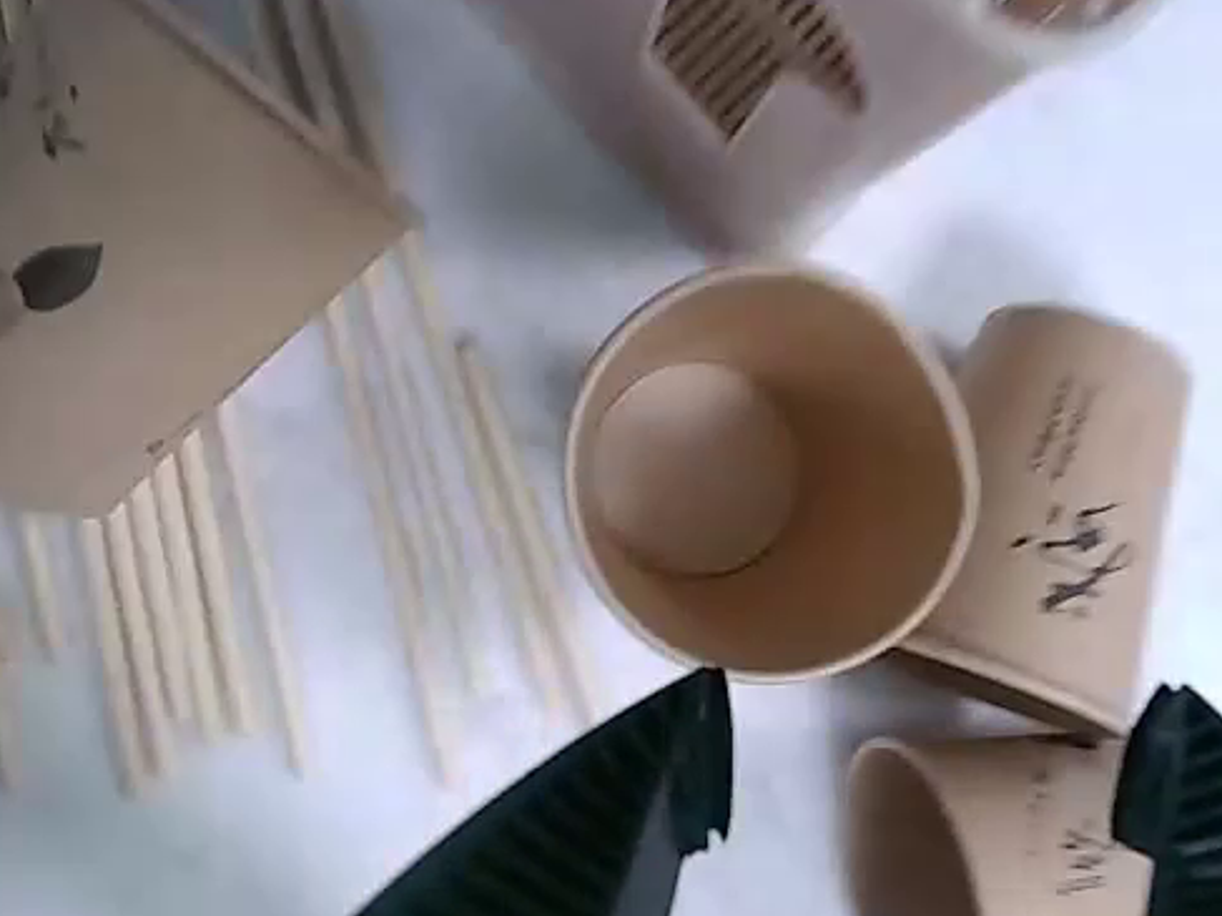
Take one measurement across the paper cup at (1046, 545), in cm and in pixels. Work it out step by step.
Actual size: about 9.9 cm
Endpoints: (1011, 707), (1095, 320)
Apparent size = sqrt((1095 - 1011)^2 + (707 - 320)^2) = 396 px
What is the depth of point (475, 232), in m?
0.269
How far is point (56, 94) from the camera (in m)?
0.194
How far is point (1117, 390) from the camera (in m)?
0.252
